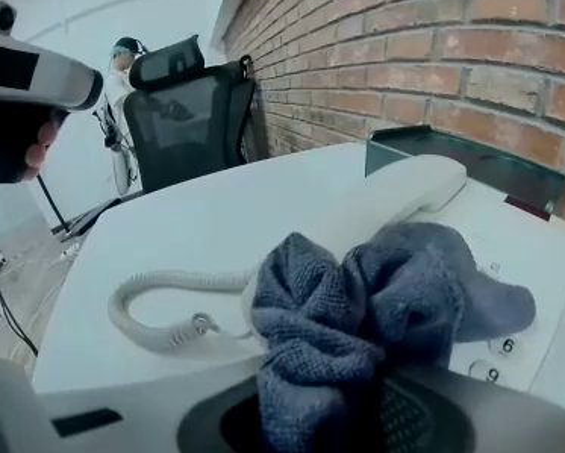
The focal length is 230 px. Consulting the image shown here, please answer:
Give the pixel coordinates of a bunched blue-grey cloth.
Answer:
[358,290]

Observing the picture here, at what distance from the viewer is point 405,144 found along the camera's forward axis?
27.8 cm

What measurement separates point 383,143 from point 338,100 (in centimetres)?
37.6

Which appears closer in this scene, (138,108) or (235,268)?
(235,268)

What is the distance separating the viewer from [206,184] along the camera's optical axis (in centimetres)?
44.9

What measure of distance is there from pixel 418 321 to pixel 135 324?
21.6cm

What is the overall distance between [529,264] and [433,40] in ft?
1.254

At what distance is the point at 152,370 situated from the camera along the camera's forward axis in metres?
0.151

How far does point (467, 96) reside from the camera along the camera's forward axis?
0.246 metres

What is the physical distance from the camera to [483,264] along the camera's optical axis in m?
0.103

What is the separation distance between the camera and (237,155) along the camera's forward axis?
1357mm

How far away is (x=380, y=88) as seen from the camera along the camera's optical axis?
1.359 ft

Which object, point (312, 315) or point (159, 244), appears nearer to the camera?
point (312, 315)

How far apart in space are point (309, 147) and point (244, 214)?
2.035 ft

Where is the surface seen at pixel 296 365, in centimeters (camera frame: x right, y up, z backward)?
(0.3, -4.6, -6.8)

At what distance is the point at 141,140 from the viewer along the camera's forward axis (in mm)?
927

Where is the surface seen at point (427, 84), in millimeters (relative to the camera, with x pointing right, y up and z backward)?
(235, 249, -304)

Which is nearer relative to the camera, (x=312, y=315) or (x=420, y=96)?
(x=312, y=315)
